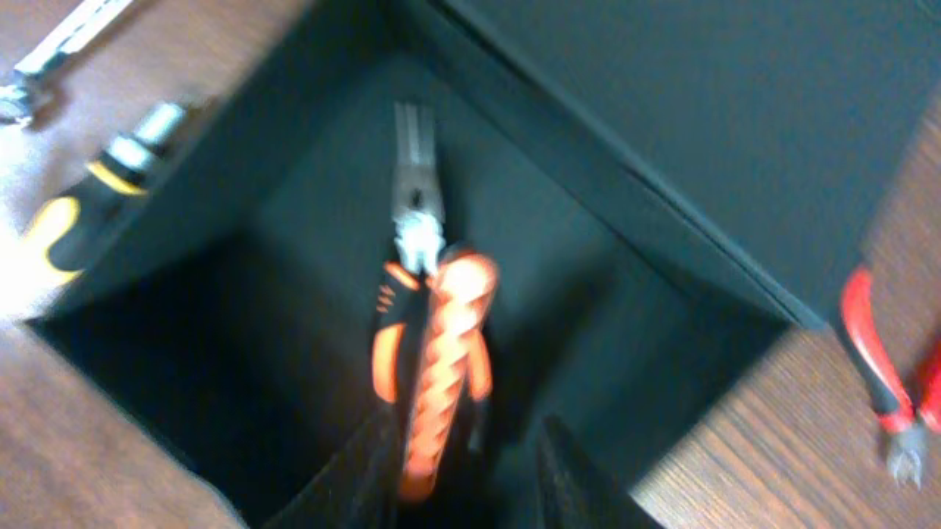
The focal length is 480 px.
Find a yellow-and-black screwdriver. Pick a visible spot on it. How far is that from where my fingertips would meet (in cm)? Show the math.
Where the fingertips would meet: at (465, 437), depth ≈ 9.5 cm
Yellow-and-black screwdriver: at (66, 229), depth ≈ 22.3 cm
Ahead = object depth - fingertip depth = 22.3 - 9.5 = 12.8 cm
Right of the fingertips ≈ -18.8 cm
Down from the fingertips ≈ -5.0 cm
Total distance = sqrt(ahead^2 + right^2 + down^2) = sqrt(12.8^2 + (-18.8)^2 + (-5.0)^2) = 23.3 cm
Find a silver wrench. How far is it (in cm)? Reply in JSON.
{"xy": [44, 59], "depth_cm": 25.0}
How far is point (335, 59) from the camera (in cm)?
20.1
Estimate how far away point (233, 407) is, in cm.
21.2
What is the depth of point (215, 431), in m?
0.191
